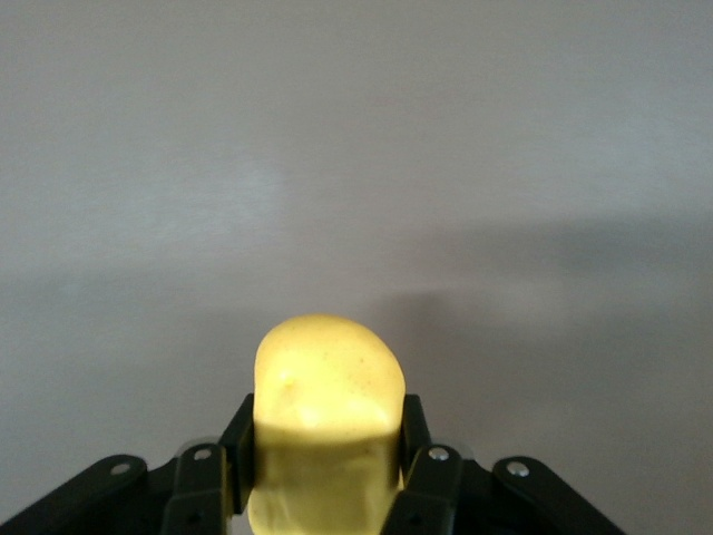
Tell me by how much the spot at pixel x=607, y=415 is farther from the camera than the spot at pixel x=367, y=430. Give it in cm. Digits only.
11.5
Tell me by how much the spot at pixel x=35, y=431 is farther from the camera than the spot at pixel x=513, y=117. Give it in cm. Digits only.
3.9
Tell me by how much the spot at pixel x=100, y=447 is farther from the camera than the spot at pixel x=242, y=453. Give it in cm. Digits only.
14.4
